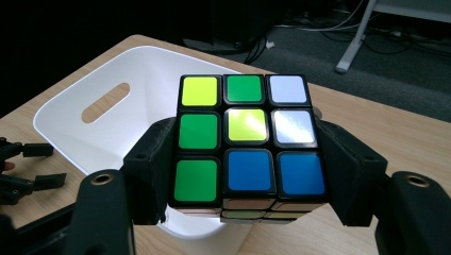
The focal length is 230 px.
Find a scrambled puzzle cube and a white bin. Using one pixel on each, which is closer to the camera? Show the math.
Scrambled puzzle cube: pixel (248, 140), depth ≈ 8.9 cm
White bin: pixel (64, 100), depth ≈ 28.2 cm
Depths: 8.9 < 28.2
Answer: scrambled puzzle cube
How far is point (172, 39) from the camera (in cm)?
135.4
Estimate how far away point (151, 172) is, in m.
0.066
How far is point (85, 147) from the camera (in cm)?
32.1
